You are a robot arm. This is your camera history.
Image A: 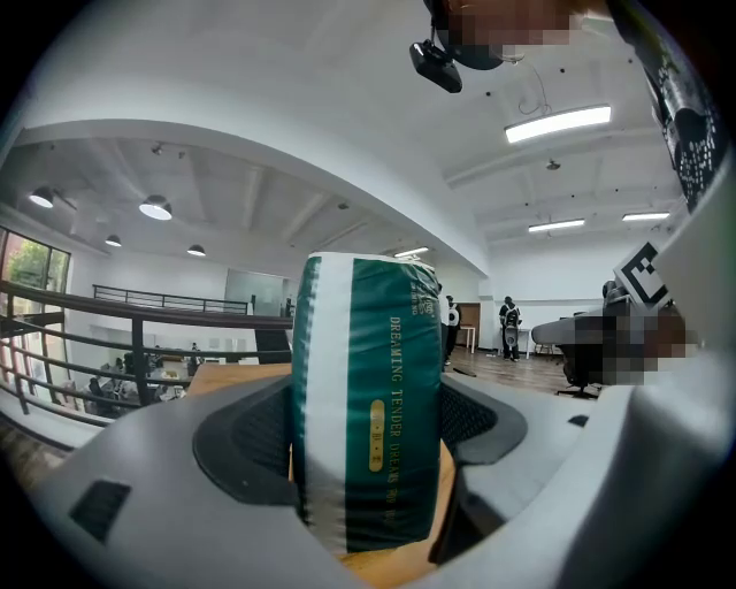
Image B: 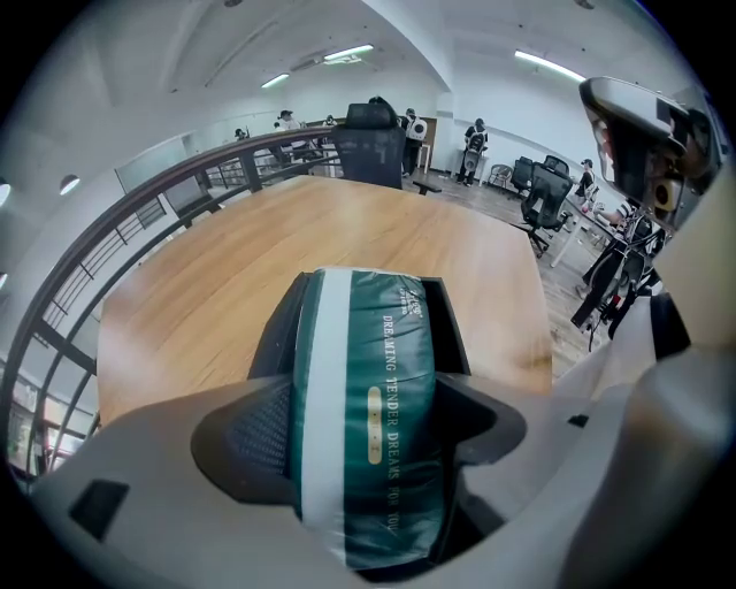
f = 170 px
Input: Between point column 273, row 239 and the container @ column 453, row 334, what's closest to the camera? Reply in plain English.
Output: Between point column 273, row 239 and the container @ column 453, row 334, the one more in the foreground is the container @ column 453, row 334.
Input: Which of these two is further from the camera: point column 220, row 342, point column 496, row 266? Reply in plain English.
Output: When point column 220, row 342 and point column 496, row 266 are compared by camera distance, the farther is point column 496, row 266.
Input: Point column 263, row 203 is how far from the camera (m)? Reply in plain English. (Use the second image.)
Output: Seen from the camera, point column 263, row 203 lies at a depth of 0.51 m.
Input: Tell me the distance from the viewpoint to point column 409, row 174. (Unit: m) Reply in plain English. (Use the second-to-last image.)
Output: Seen from the camera, point column 409, row 174 lies at a depth of 1.97 m.
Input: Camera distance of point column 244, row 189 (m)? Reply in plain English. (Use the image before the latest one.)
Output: The camera's distance to point column 244, row 189 comes out to 3.19 m.
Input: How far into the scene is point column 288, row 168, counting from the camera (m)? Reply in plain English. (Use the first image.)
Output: Point column 288, row 168 has a depth from the camera of 1.12 m.
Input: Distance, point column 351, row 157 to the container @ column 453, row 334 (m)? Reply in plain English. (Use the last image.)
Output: Point column 351, row 157 and the container @ column 453, row 334 sit about 1.24 m from each other.
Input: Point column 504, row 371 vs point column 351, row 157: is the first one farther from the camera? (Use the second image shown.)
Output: no
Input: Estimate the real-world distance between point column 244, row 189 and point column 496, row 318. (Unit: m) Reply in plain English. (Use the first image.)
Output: From point column 244, row 189 to point column 496, row 318 it is 7.10 m.
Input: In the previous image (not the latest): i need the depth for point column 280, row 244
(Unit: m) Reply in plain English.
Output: In camera coordinates, point column 280, row 244 has a depth of 5.64 m.
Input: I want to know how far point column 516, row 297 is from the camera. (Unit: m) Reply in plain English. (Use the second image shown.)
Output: The estimated depth of point column 516, row 297 from the camera is 0.25 m.
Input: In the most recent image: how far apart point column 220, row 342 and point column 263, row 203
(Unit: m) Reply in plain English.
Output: The segment joining point column 220, row 342 and point column 263, row 203 has a length of 0.52 m.
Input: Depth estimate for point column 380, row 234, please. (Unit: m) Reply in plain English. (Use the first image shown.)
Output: The picture puts point column 380, row 234 at a depth of 5.05 m.
